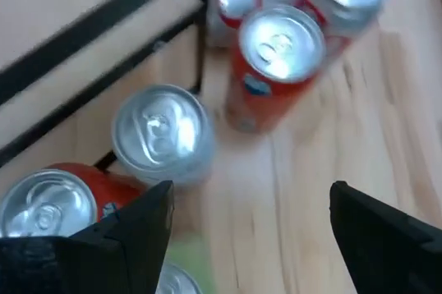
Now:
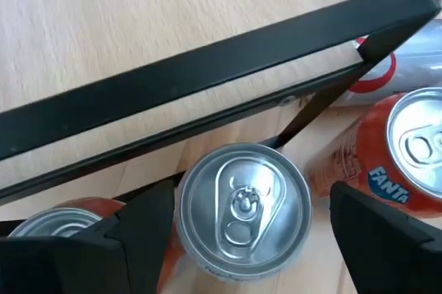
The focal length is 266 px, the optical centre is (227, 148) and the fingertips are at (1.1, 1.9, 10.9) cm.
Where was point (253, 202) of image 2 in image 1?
[163, 122]
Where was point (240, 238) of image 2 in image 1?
[165, 150]
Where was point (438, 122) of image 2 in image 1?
[272, 30]
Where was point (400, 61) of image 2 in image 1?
out of view
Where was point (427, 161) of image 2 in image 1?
[272, 58]
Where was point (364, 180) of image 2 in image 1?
[243, 86]
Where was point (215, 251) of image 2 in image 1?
[151, 164]
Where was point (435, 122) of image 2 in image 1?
[270, 31]
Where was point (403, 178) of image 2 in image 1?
[262, 75]
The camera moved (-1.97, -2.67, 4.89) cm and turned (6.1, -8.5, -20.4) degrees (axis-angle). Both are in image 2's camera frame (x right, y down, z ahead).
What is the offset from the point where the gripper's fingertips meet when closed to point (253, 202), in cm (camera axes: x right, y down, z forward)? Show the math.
In image 1: (163, 122)
Lens distortion: small
With the camera's turn undone = (163, 122) rotated by (-6.1, 8.5, 20.4) degrees = (211, 137)
Disparity in y = 137 − 202 = -65 px
Pixels from centre = 137 − 148 = -11 px
Depth = (focal length × move down − pixels from centre × move ahead) / disparity = (266 × (-2.67) − (-11) × 4.89) / (-65) = (-710.22 − (-53.79)) / (-65) = -656.43 / (-65) = 10.1 cm
Right of the camera = (x − centre x) × depth / focal length = (253 − 227) × 10.1 / 266 = 1.0 cm
Down from the camera = (y − centre y) × depth / focal length = (202 − 148) × 10.1 / 266 = 2.1 cm
From the fingertips = (right, down, depth) − fingertips = (1.0, 2.1, 10.1) − (1.1, 1.9, 10.9) = (-0.1, 0.2, -0.8) cm
If I closed now, would that point be between the fingertips? yes
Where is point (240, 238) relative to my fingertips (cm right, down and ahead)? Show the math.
In image 1: (165, 150)
Lens distortion: small
With the camera's turn undone = (165, 150) rotated by (-6.1, 8.5, 20.4) degrees = (203, 163)
Disparity in y = 163 − 238 = -75 px
Pixels from centre = 163 − 148 = 15 px
Depth = (focal length × move down − pixels from centre × move ahead) / disparity = (266 × (-2.67) − 15 × 4.89) / (-75) = (-710.22 − 73.35) / (-75) = -783.57 / (-75) = 10.4 cm
Right of the camera = (x − centre x) × depth / focal length = (240 − 227) × 10.4 / 266 = 0.5 cm
Down from the camera = (y − centre y) × depth / focal length = (238 − 148) × 10.4 / 266 = 3.5 cm
From the fingertips = (right, down, depth) − fingertips = (0.5, 3.5, 10.4) − (1.1, 1.9, 10.9) = (-0.6, 1.6, -0.5) cm
If I closed now, would that point be between the fingertips? maybe
